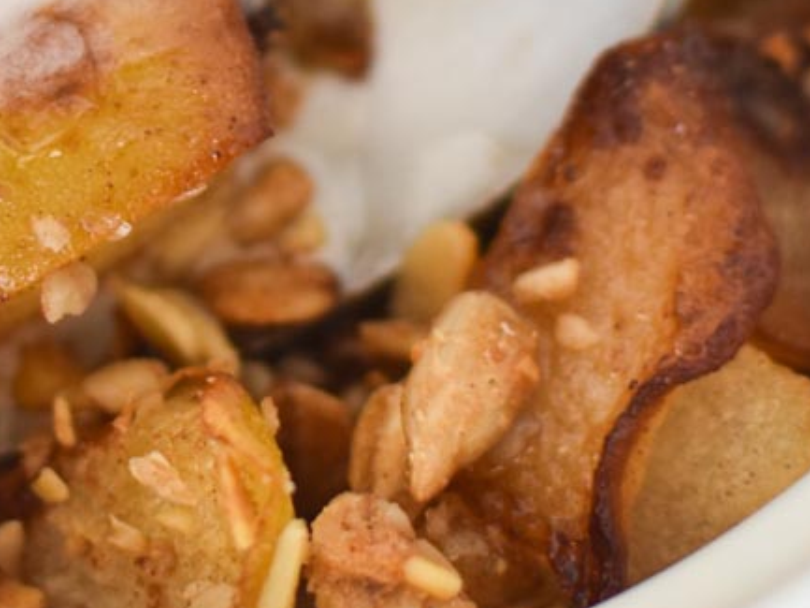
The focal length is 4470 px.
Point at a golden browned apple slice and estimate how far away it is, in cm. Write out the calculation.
Pixel: (610, 304)
Edge pixels: (522, 579), (704, 34)
Size in the image = sqrt((704 - 522)**2 + (579 - 34)**2) = 575 px
Actual size ~ 2.6 cm
Distance = focal length * actual size / size in the image = 4470 * 2.6 / 575 = 20.2 cm
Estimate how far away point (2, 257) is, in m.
0.198
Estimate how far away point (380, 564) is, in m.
0.192
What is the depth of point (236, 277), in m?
0.208
